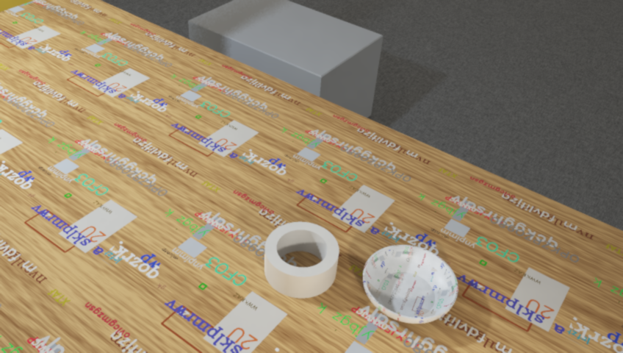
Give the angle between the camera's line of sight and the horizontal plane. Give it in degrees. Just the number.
40
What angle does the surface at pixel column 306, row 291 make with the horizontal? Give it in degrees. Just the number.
90
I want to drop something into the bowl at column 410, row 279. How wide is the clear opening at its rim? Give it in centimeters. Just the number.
13
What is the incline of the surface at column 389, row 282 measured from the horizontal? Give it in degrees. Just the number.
0
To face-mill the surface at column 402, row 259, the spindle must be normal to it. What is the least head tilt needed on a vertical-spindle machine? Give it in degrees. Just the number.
44
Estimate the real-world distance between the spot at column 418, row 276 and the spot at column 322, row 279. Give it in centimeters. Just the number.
16
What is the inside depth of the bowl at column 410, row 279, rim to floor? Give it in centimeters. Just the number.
3
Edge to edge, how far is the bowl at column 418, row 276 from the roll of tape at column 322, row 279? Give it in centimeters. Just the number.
4
